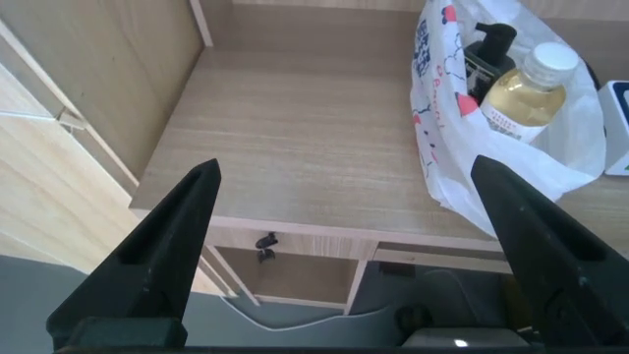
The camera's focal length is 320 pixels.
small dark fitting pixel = (265, 245)
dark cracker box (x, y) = No dark cracker box in view
